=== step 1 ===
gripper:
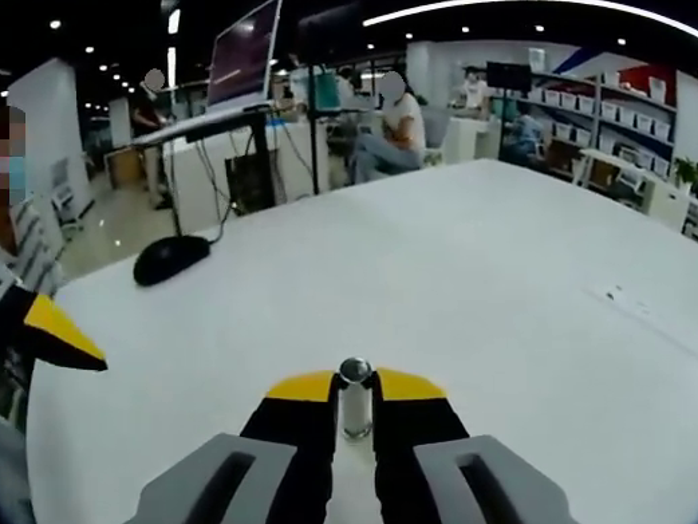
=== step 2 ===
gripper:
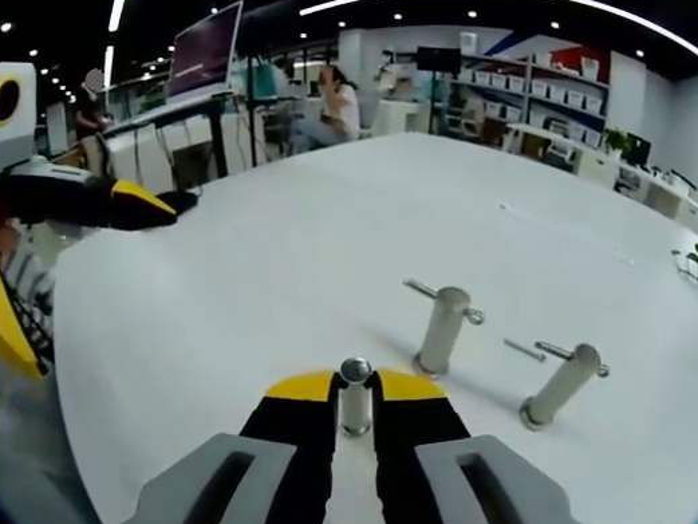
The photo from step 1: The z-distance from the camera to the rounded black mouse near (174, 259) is 1 foot.
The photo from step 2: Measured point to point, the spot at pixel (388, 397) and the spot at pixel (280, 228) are 1 foot apart.
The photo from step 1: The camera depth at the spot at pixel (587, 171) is 10 feet.
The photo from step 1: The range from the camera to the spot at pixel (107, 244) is 6 feet.
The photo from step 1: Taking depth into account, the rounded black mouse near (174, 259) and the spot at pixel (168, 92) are 18 feet apart.
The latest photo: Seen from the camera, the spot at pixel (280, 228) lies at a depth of 1 foot.
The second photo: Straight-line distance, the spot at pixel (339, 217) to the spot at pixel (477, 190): 1 foot.
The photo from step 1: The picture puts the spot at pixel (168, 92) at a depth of 12 feet.
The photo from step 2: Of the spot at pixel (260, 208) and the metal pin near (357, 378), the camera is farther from the spot at pixel (260, 208).
